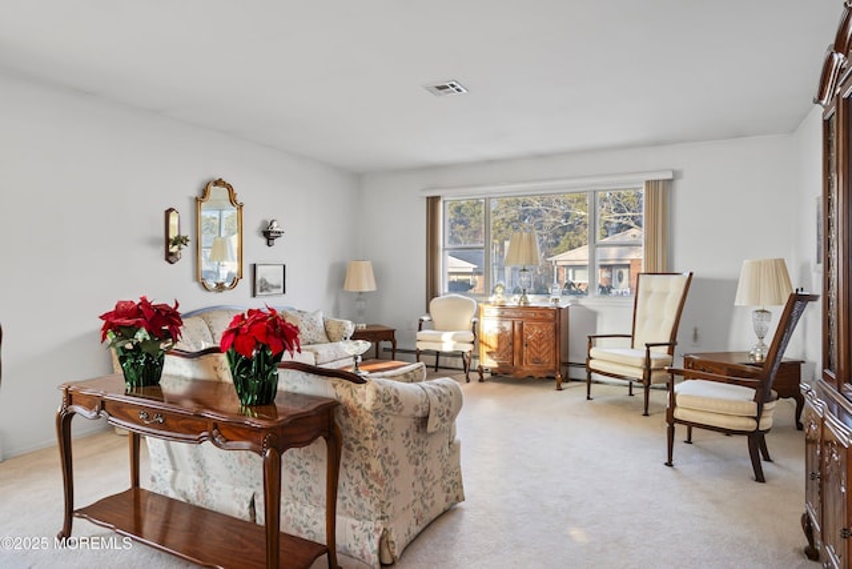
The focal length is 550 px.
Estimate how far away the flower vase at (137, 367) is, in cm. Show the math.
Edges: (115, 354), (165, 354)
Real span ≈ 22.8 cm
Span in pixels = 165 - 115 = 50 px
Distance = focal length × real span / span in pixels = 550 × 22.8 / 50 = 250.8 cm
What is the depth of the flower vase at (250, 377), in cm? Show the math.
Edges: (261, 346), (261, 406)
Real span ≈ 23.3 cm
Span in pixels = 406 - 346 = 60 px
Distance = focal length × real span / span in pixels = 550 × 23.3 / 60 = 213.6 cm
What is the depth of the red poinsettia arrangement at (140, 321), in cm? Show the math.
Edges: (99, 318), (183, 325)
Real span ≈ 39.0 cm
Span in pixels = √((183 - 99)² + (325 - 318)²) = 84 px
Distance = focal length × real span / span in pixels = 550 × 39.0 / 84 = 255.4 cm
